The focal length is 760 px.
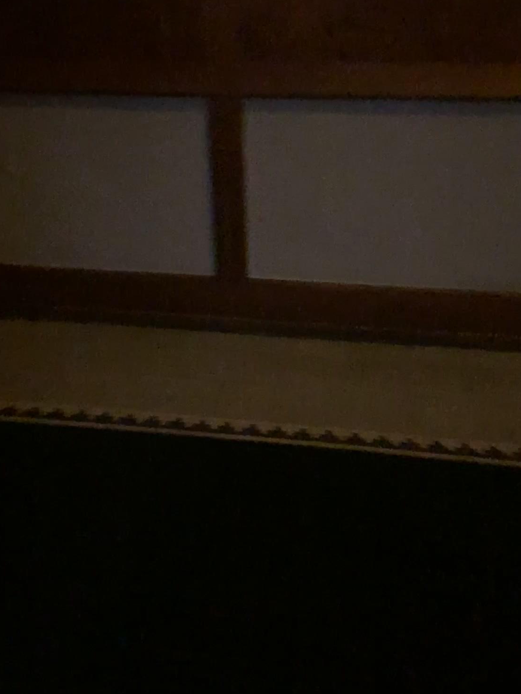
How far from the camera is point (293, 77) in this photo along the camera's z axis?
233 centimetres

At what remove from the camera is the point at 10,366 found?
2.66m

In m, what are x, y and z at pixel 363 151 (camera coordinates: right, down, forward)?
(0.33, -0.64, 2.44)

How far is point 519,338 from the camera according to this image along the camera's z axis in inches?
105

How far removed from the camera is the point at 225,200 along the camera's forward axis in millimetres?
2579

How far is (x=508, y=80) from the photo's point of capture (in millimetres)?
2216

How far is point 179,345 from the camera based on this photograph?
9.09 ft

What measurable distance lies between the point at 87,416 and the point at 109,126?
3.22 ft

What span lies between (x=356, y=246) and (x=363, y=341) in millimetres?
359

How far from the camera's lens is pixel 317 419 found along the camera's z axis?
238 centimetres

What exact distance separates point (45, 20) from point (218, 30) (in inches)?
22.1

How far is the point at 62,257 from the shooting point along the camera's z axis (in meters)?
2.84

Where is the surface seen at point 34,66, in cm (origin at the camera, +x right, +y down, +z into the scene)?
(-74, -92, 244)

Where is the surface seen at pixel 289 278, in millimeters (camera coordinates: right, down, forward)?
(104, -249, 2724)

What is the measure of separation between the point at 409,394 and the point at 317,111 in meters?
0.96

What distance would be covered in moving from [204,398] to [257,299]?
1.58ft

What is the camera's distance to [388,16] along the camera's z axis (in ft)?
7.17
